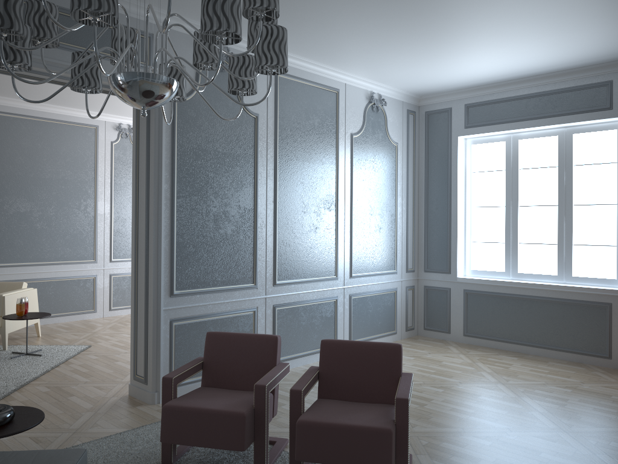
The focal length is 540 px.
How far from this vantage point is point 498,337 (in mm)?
5545

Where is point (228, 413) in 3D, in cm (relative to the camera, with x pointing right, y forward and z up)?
(-39, 258, -92)

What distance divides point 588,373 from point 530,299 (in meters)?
0.89

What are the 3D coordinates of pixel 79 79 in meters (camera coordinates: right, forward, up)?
(-0.89, 2.07, 0.55)

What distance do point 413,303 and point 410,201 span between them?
117 cm

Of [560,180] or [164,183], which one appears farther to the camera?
[560,180]

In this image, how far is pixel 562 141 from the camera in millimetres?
5280

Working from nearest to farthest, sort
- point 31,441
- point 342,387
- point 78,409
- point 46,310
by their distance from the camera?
point 342,387
point 31,441
point 78,409
point 46,310

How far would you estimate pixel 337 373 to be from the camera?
291 centimetres

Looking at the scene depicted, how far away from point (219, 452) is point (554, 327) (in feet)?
11.9

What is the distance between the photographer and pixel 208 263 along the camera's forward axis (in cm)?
407

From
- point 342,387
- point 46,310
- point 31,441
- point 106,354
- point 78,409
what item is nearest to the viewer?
point 342,387

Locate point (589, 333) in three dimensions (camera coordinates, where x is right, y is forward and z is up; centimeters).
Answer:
(260, 494, -102)

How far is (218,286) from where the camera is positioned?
13.6 ft

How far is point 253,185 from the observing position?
4.40 metres

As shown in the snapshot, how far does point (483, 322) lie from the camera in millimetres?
5653

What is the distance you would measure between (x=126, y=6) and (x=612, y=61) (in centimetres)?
410

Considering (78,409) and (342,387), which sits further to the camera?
(78,409)

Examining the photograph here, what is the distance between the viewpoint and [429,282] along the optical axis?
20.0 ft

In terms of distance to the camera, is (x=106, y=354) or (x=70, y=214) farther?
(x=70, y=214)

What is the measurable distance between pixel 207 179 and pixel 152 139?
511mm

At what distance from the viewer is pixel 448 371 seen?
4652 mm

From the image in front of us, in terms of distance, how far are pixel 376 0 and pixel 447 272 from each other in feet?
10.9
